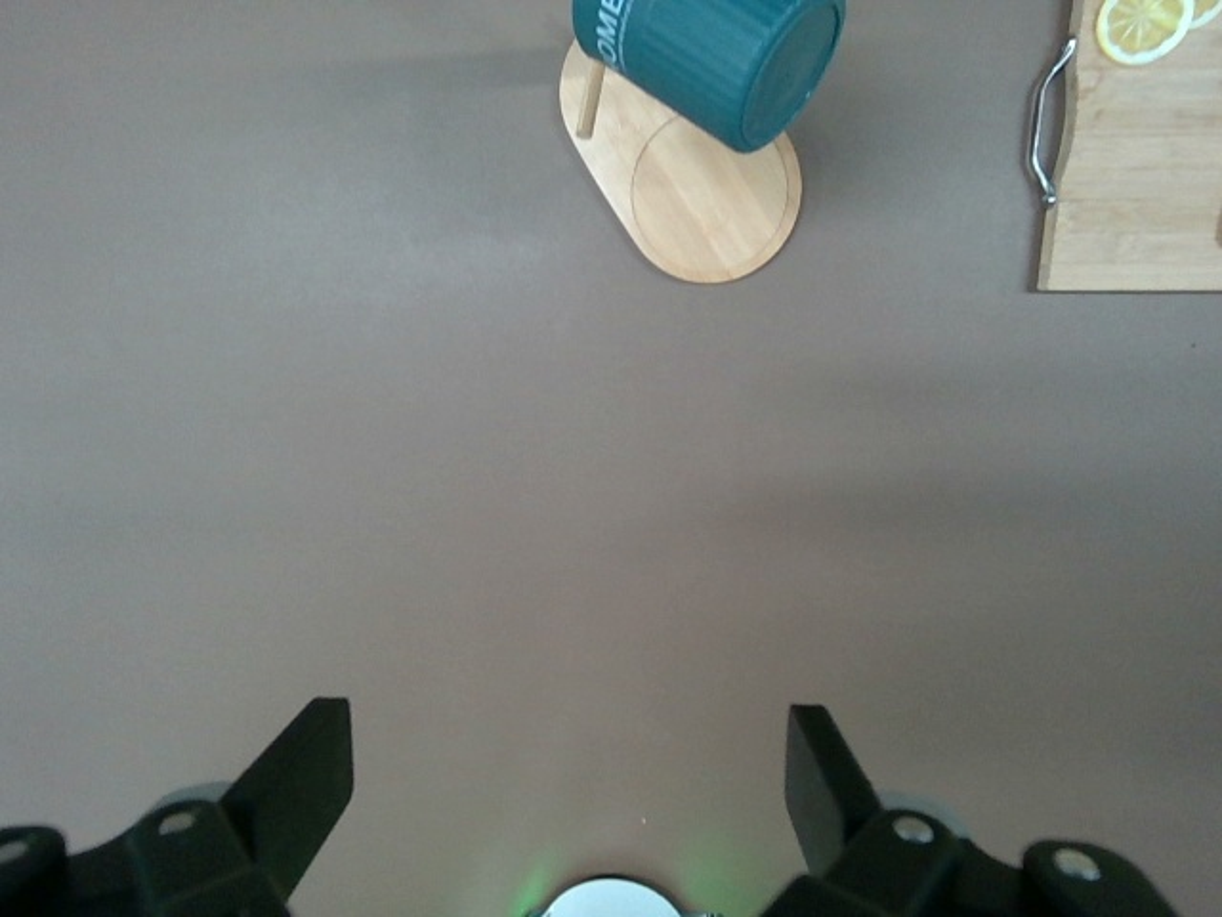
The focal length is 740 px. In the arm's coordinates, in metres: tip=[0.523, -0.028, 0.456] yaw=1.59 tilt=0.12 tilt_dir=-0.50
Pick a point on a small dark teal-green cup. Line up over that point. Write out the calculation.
Small dark teal-green cup: at (736, 65)
Spot straight below the gripper: (636, 437)
Gap right in the picture ≈ 0.052 m
Gap up in the picture ≈ 0.195 m
Picture right, in the arm's axes = (cos(yaw), sin(yaw)) = (cos(1.59), sin(1.59)) = (-0.019, 1.000)
Picture up, in the arm's axes = (-sin(yaw), cos(yaw)) = (-1.000, -0.019)
Move = gap right · picture right + gap up · picture up = 0.052 · (-0.019, 1.000) + 0.195 · (-1.000, -0.019) = (-0.196, 0.048) m
Goal = tip + move = (0.523, -0.028) + (-0.196, 0.048) = (0.327, 0.020) m
Distance to move = √((-0.196)² + 0.048²) = 0.202 m
Already lined up (within 0.02 m)? 0.202 ≥ 0.02, so no
